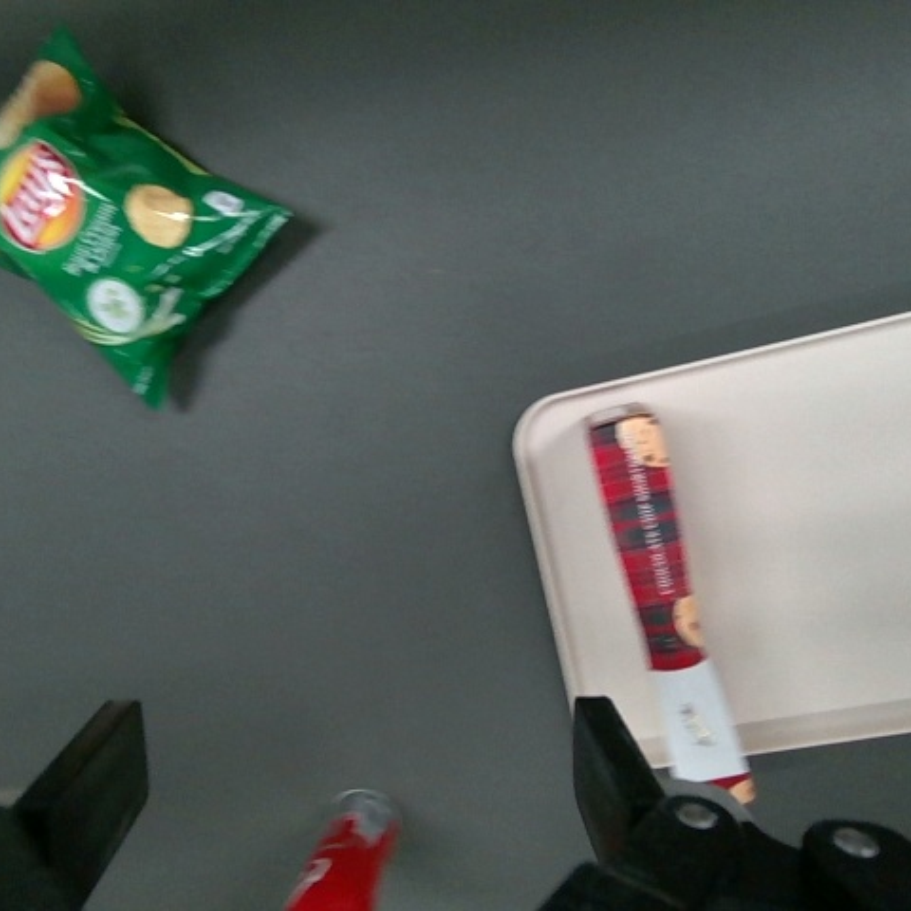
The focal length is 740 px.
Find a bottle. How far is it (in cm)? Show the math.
Pixel: (346, 864)
Opposite edges: (317, 844), (381, 876)
Apparent size = sqrt((381 - 317)**2 + (876 - 844)**2) = 72 px
True size ~ 4.8 cm
Distance from the camera = focal length * true size / apparent size = 740 * 4.8 / 72 = 49.3 cm
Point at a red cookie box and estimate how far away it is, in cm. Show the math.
Pixel: (659, 579)
Opposite edges: (618, 415), (713, 783)
Apparent size = sqrt((713 - 618)**2 + (783 - 415)**2) = 380 px
True size ~ 22.0 cm
Distance from the camera = focal length * true size / apparent size = 740 * 22.0 / 380 = 42.8 cm
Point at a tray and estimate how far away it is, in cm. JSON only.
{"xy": [877, 494], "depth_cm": 47.1}
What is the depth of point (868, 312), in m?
0.460
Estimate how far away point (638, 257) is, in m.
0.478
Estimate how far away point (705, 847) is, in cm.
9.6
